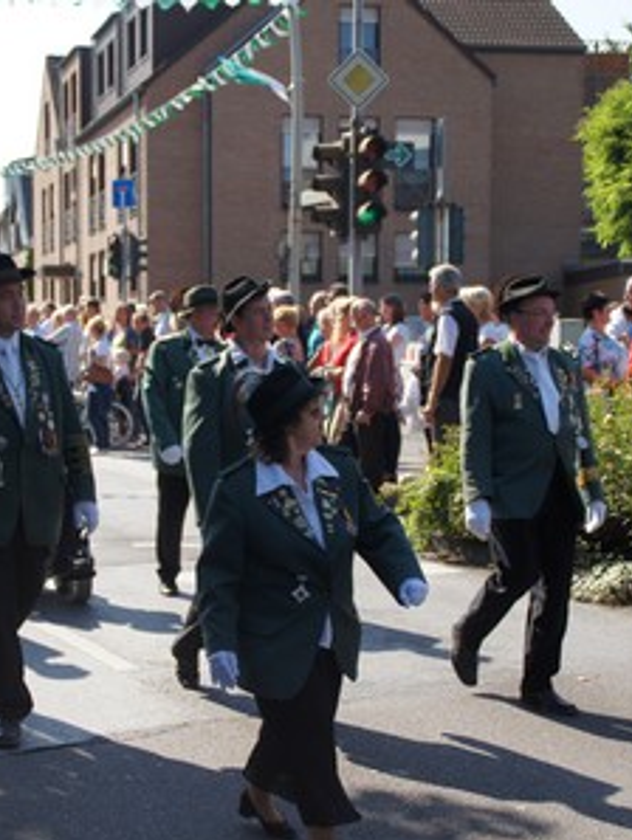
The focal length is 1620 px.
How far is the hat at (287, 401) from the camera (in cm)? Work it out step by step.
Opposite edges: (255, 435), (317, 378)
Actual span ~ 25.8 cm
Apparent span = sqrt((317 - 255)**2 + (435 - 378)**2) = 84 px
Depth = focal length * actual span / apparent span = 1620 * 25.8 / 84 = 497.6 cm
